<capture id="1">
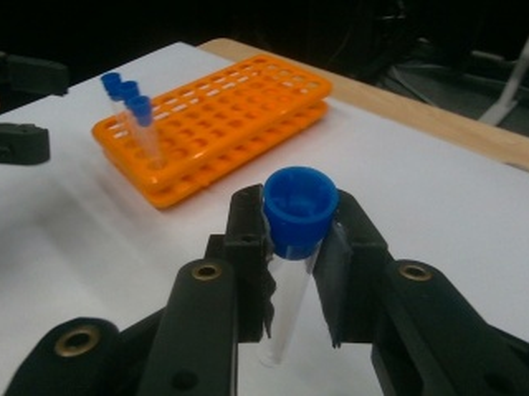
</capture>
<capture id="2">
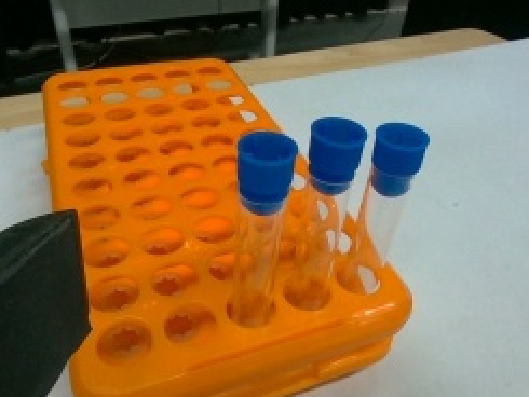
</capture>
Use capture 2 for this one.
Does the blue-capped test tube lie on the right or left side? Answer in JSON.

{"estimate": "right"}

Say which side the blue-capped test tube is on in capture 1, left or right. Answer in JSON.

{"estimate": "left"}

